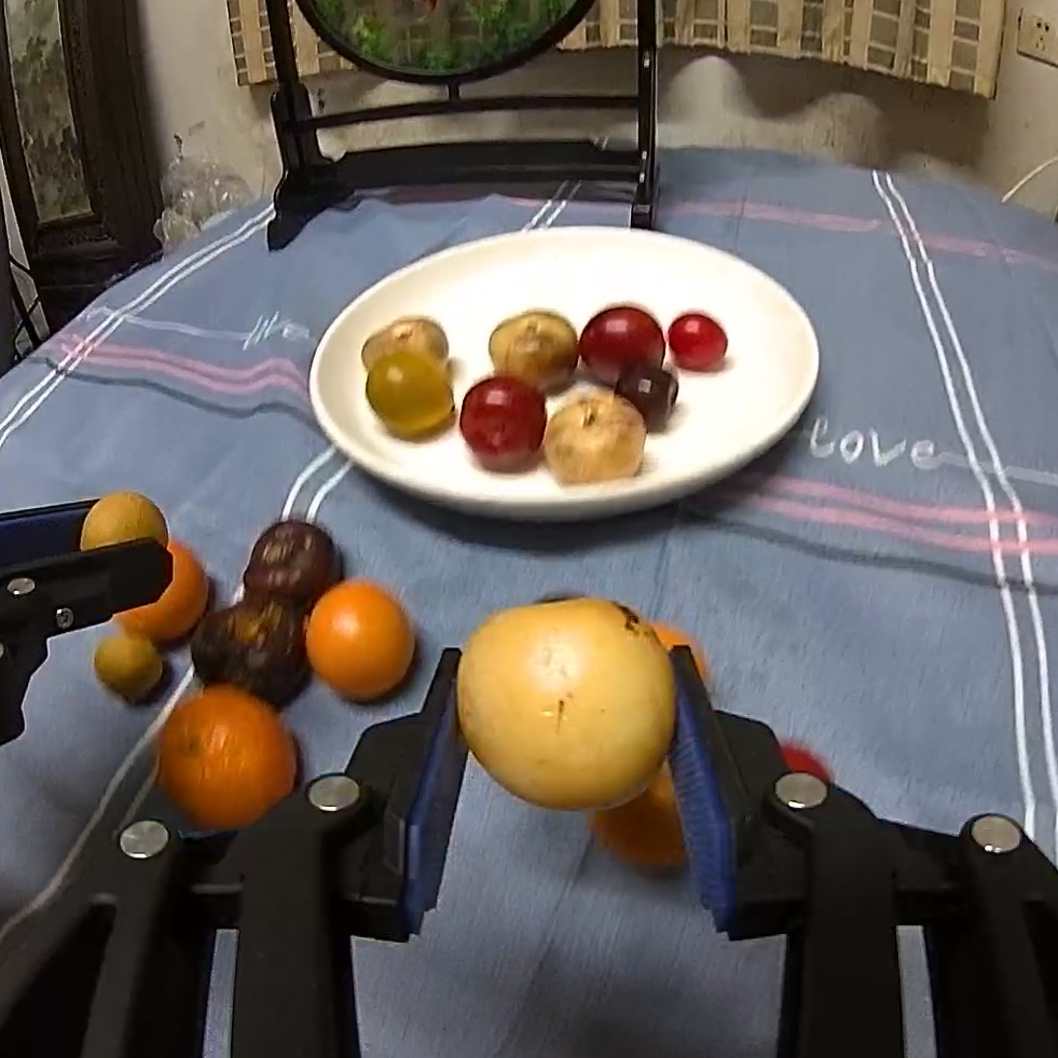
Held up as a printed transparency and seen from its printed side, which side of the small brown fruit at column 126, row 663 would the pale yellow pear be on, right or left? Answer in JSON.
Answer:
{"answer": "right"}
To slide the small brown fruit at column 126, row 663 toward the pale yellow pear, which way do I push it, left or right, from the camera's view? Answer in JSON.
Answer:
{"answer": "right"}
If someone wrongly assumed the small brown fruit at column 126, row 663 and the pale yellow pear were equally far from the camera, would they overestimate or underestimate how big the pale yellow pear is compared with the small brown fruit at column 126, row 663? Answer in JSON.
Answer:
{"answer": "overestimate"}
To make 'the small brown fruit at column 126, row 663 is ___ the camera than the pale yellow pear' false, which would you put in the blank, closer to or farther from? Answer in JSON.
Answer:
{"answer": "closer to"}
